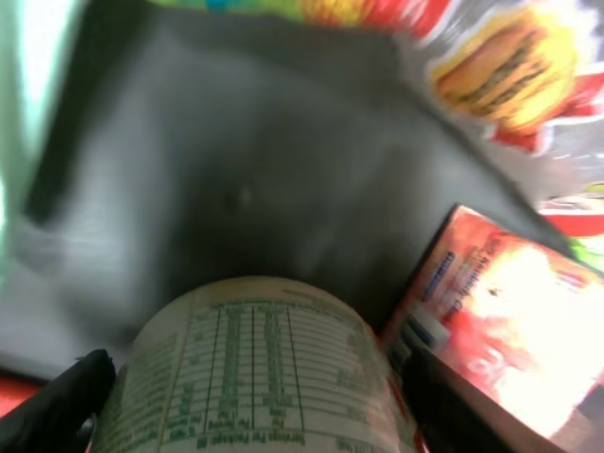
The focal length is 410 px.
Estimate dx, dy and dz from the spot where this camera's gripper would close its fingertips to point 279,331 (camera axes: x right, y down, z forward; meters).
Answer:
(0.005, -0.014, -0.019)

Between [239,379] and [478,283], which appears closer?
[239,379]

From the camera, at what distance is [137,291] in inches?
3.97

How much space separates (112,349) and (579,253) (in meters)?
0.124

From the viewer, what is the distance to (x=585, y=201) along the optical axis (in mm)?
90

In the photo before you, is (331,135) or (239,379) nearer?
(239,379)

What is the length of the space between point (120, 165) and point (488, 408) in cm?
8.4

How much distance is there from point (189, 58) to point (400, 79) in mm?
45

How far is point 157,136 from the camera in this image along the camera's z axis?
8.4 centimetres

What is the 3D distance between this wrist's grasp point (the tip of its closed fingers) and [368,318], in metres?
0.039

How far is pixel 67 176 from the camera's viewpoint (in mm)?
84

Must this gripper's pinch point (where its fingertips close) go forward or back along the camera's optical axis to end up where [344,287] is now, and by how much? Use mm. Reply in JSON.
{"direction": "forward", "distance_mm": 19}

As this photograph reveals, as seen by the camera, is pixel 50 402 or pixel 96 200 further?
pixel 96 200

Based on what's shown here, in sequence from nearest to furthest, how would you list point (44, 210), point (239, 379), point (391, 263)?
point (239, 379) → point (44, 210) → point (391, 263)

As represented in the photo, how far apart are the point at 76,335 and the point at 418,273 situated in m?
0.093

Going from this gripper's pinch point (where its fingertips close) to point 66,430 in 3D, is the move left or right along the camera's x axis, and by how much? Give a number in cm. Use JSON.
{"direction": "left", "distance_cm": 3.1}

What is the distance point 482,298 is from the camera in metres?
0.097

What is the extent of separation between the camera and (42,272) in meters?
0.093

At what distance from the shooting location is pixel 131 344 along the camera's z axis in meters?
0.108

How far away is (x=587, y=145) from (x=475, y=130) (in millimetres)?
18

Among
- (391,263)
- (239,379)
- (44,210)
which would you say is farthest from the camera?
(391,263)

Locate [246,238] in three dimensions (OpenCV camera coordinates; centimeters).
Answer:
(-1.4, 0.3, 10.1)

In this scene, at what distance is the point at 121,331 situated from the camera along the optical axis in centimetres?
10.5

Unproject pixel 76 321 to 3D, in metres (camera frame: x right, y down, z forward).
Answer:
(-0.059, 0.025, 0.101)

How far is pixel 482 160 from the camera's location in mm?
105

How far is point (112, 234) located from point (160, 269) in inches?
0.57

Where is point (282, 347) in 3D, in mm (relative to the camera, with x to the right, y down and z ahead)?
(-4, 22, 72)
